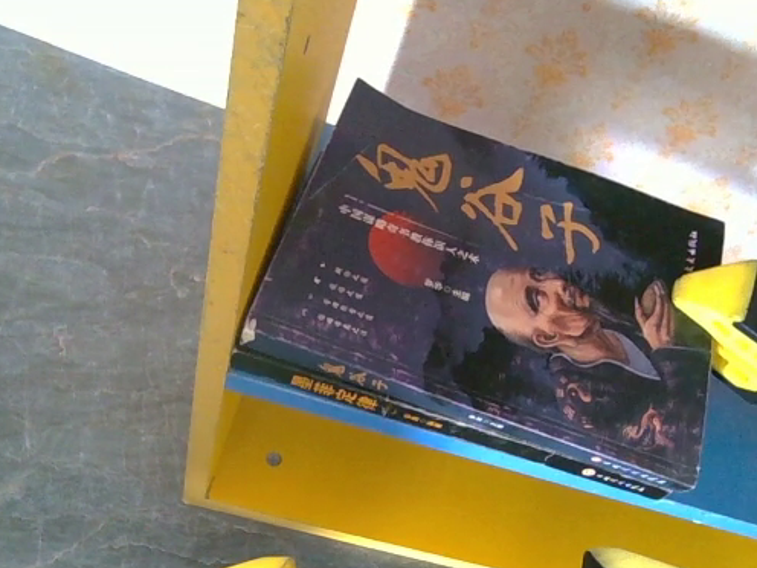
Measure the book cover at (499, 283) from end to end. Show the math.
Physical span: about 21.0 cm
Edges: (293, 211), (708, 357)
Apparent span = sqrt((708 - 293)^2 + (357 - 211)^2) = 440 px
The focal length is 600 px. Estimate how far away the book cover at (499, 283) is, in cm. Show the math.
Depth = focal length * physical span / apparent span = 600 * 21.0 / 440 = 28.6 cm
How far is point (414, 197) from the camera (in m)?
0.278
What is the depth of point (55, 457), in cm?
33.9
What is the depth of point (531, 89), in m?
0.544
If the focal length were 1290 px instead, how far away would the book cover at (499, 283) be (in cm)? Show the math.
Depth = focal length * physical span / apparent span = 1290 * 21.0 / 440 = 61.6 cm
